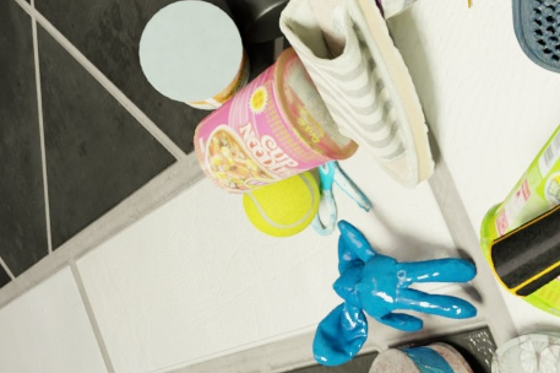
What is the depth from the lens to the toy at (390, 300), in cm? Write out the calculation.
Opposite edges: (327, 314), (476, 314)
Actual span across the view ≈ 11.6 cm
Span in pixels = 476 − 327 = 149 px
Focal length ≈ 1120 px
Distance = focal length × actual span / span in pixels = 1120 × 11.6 / 149 = 87.2 cm
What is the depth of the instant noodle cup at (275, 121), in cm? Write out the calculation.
Opposite edges: (206, 176), (322, 99)
Actual span across the view ≈ 11.0 cm
Span in pixels = √((322 − 206)² + (176 − 99)²) = 139 px
Distance = focal length × actual span / span in pixels = 1120 × 11.0 / 139 = 88.6 cm
